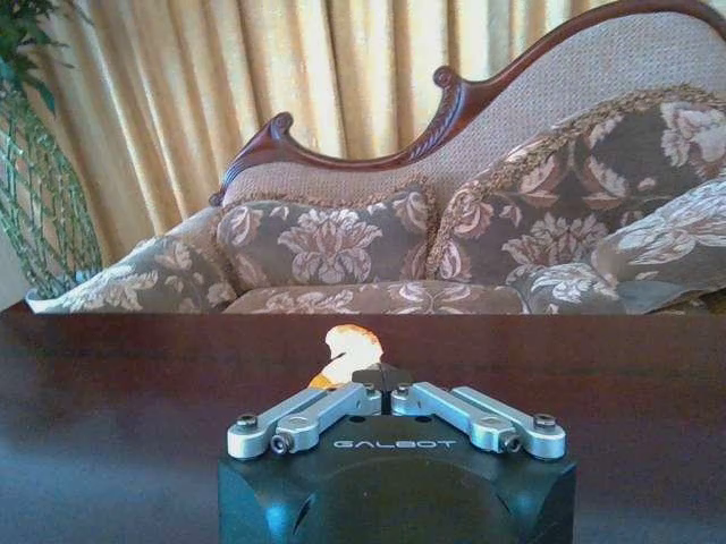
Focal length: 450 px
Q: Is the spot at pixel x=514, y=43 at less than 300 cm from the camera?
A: Yes.
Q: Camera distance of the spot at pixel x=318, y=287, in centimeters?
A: 134.8 cm.
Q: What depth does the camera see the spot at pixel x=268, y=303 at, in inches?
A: 50.8 in.
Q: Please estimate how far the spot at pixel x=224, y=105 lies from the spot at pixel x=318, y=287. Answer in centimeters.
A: 122.7 cm.
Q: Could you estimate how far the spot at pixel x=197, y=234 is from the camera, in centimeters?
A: 144.6 cm.
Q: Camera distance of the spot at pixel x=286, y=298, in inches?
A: 51.3 in.
